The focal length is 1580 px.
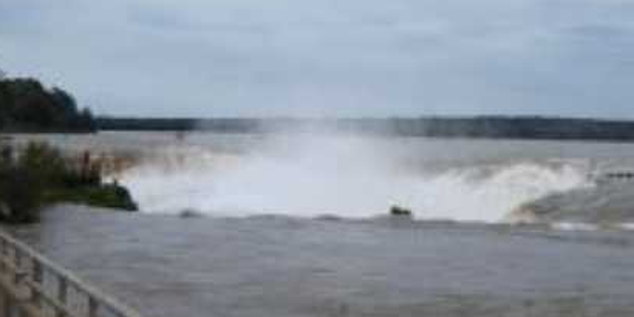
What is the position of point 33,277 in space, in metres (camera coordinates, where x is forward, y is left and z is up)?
(13.46, 2.41, -1.01)

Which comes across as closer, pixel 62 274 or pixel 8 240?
pixel 62 274

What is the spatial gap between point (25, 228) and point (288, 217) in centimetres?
1927

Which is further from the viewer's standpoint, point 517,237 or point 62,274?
point 517,237

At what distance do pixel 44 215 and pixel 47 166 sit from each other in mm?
7642

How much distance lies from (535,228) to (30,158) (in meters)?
22.5

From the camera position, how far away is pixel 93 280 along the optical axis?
3953cm

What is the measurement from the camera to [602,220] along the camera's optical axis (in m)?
79.3

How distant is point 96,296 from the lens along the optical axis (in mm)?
9811

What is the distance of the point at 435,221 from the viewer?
3004 inches

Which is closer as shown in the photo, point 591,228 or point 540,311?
point 540,311

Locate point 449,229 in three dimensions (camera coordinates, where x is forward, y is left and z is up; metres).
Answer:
(68.23, -5.72, -3.08)

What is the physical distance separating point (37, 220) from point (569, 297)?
34.4 m

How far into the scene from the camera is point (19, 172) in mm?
67402

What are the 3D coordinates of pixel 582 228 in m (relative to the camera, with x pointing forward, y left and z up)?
(70.14, -11.83, -3.10)

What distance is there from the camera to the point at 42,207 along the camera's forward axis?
2836 inches

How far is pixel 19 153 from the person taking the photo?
7267cm

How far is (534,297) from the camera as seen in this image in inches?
1433

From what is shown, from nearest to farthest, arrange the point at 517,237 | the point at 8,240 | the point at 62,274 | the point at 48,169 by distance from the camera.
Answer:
1. the point at 62,274
2. the point at 8,240
3. the point at 517,237
4. the point at 48,169

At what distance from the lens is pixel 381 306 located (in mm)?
34261

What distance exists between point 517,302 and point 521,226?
36.8 metres

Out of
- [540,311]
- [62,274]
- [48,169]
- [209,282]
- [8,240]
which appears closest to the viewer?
[62,274]

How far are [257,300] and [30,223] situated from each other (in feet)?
101
